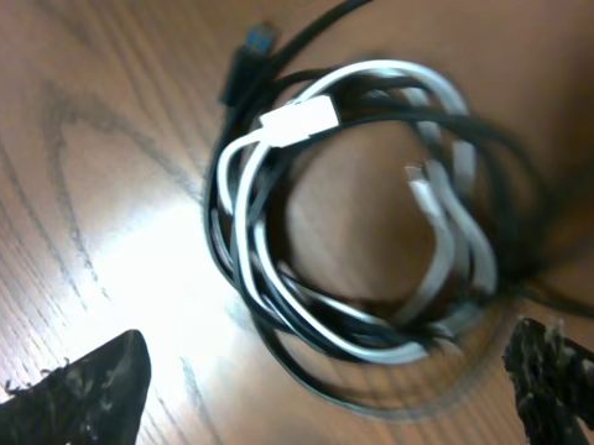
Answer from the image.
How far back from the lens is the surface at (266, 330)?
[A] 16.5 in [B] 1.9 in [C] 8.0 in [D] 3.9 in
[C]
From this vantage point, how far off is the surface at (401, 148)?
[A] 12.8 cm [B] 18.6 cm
[B]
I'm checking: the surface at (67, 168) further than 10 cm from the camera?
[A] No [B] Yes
[B]
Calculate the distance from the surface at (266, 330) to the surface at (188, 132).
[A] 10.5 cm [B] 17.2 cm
[A]
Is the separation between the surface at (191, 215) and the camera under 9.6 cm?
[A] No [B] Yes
[A]
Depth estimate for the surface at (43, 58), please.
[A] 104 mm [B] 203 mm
[B]
